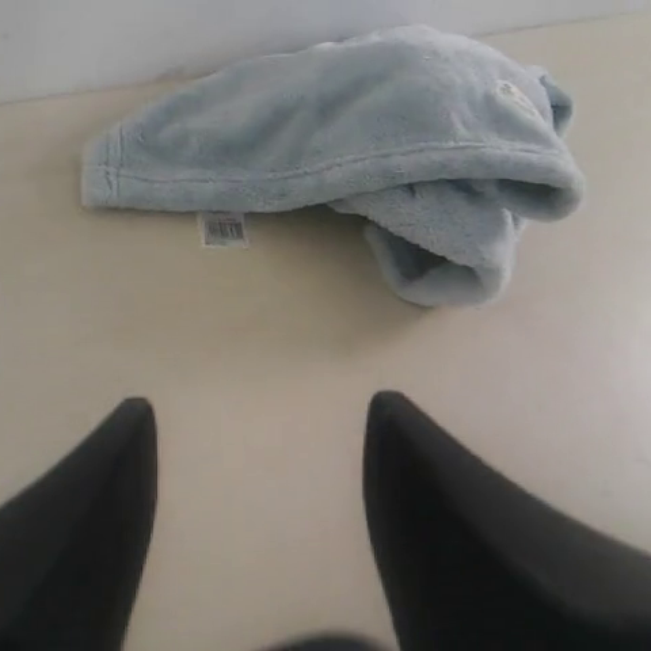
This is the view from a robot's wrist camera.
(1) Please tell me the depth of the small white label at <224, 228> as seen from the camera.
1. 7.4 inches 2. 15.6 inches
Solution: 2
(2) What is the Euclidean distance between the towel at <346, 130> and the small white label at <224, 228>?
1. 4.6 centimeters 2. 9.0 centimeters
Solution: 2
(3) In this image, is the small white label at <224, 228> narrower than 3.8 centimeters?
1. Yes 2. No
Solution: 1
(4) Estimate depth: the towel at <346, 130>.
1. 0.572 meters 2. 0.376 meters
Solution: 2
